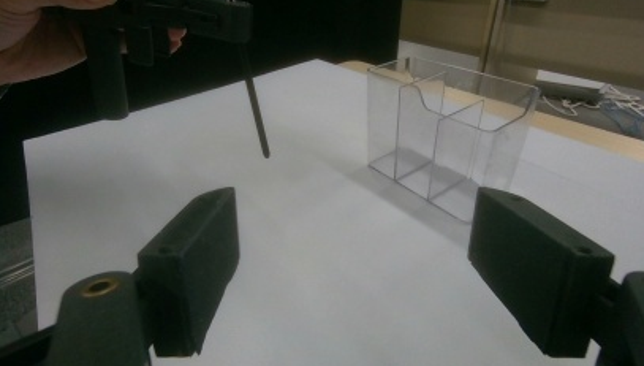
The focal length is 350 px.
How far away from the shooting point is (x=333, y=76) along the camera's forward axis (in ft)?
1.950

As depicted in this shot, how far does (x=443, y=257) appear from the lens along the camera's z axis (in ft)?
0.845

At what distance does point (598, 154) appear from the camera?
0.358m

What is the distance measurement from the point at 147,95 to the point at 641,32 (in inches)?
64.03

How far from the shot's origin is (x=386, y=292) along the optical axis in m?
0.236

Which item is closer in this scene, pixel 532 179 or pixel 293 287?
pixel 293 287

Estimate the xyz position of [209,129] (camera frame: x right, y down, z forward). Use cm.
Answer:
(-15.0, -7.2, 46.1)

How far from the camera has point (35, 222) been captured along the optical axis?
1.057 ft

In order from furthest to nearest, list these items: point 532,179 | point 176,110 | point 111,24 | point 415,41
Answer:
point 415,41, point 176,110, point 532,179, point 111,24

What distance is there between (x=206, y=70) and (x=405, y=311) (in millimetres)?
867

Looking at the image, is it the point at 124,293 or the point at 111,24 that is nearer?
the point at 124,293

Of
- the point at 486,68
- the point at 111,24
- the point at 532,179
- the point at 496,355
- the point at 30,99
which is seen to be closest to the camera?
the point at 496,355

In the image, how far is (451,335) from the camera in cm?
20.8

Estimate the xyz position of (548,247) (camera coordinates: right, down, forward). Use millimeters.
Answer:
(43, 12, 65)

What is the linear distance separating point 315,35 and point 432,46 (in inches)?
32.38

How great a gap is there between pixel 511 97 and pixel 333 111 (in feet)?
0.825

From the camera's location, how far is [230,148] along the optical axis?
41.5 cm

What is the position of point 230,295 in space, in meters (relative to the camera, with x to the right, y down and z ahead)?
(-0.065, 0.080, 0.243)

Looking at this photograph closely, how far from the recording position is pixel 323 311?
0.748 feet

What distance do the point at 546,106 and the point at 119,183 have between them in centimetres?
206.8

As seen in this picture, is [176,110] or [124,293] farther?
[176,110]

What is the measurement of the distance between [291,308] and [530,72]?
5.875 ft

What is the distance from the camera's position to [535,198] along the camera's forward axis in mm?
306
